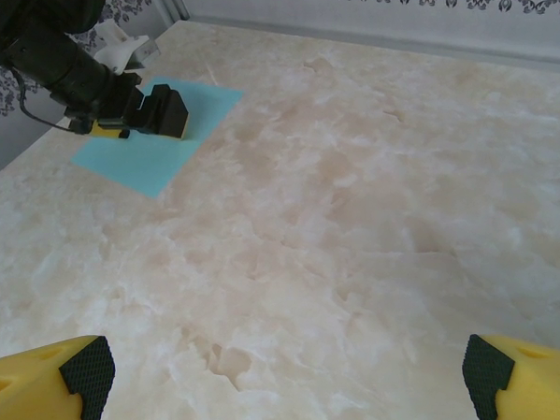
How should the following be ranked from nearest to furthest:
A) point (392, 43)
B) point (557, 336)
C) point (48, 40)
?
point (557, 336) → point (48, 40) → point (392, 43)

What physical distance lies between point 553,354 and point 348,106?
0.40m

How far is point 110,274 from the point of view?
39.3cm

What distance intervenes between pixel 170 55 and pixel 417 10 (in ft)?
1.34

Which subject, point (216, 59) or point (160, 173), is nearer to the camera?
point (160, 173)

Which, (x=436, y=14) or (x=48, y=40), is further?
(x=436, y=14)

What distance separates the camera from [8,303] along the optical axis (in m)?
0.41

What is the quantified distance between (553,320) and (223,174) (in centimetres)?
33.9

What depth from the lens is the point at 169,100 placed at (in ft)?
1.43

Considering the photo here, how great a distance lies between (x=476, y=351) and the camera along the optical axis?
87 millimetres

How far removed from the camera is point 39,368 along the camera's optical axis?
74 millimetres

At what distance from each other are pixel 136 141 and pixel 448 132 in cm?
40.5

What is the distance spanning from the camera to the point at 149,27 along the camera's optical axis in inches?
28.95

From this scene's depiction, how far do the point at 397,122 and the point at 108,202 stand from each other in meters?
0.36

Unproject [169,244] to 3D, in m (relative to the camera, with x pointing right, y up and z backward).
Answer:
(-0.118, -0.037, -0.395)

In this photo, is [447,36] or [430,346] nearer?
[430,346]

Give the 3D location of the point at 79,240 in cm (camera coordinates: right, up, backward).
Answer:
(-23.7, -3.7, -43.6)

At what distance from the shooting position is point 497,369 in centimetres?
7.8

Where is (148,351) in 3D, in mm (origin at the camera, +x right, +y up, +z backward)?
(-118, -127, -328)

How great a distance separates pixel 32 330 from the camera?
0.38 meters

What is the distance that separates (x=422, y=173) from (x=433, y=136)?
2.04 inches

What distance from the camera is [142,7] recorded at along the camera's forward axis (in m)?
0.71

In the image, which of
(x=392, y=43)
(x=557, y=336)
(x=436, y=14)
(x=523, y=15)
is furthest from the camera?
(x=392, y=43)
